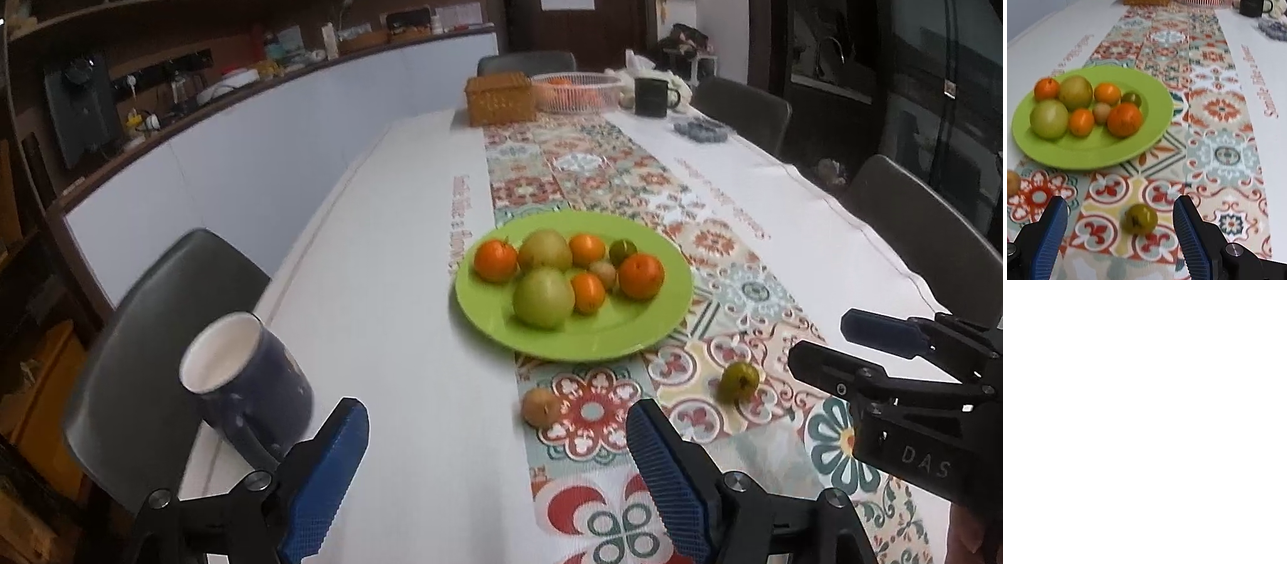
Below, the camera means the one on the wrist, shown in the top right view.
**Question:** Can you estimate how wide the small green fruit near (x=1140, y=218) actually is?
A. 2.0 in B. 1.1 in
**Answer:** B

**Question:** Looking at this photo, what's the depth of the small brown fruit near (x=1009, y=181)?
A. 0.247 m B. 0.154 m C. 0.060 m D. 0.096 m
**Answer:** A

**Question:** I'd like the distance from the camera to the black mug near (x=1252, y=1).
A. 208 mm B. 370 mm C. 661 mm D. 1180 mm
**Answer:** C

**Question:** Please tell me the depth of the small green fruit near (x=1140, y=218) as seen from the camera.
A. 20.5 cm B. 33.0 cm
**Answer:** A

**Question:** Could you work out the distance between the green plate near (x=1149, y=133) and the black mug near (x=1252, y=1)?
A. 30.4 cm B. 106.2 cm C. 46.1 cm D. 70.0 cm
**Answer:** D

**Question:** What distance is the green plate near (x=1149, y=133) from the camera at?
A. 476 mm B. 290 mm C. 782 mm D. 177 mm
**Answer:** B

